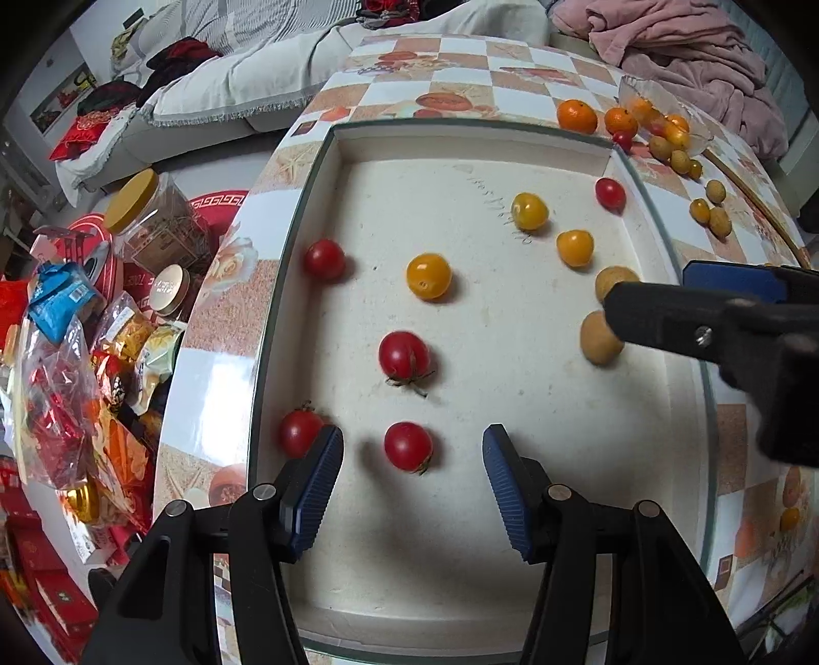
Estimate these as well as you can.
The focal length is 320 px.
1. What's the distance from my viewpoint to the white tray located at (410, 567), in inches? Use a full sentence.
Along the camera's viewing axis, the white tray located at (410, 567) is 4.6 in out.
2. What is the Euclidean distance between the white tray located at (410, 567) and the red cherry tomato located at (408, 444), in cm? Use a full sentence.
Measured point to point, the white tray located at (410, 567) and the red cherry tomato located at (408, 444) are 6.1 cm apart.
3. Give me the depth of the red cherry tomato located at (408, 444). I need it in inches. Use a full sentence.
The red cherry tomato located at (408, 444) has a depth from the camera of 4.7 in.
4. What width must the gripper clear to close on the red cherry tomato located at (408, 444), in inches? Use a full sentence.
Edge to edge, the red cherry tomato located at (408, 444) spans 0.8 in.
